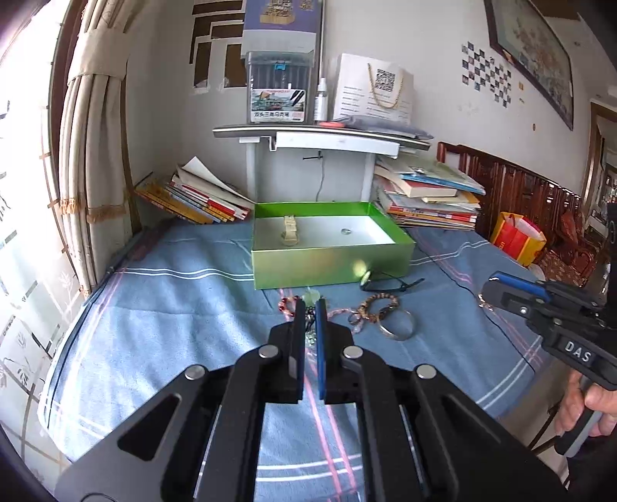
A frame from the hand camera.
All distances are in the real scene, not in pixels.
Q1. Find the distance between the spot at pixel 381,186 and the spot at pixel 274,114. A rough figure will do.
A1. 0.34 metres

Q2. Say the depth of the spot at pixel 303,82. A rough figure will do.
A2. 0.45 metres

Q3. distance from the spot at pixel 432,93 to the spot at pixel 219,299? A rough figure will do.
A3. 0.92 metres

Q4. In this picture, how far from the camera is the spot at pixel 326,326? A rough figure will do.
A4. 0.10 metres

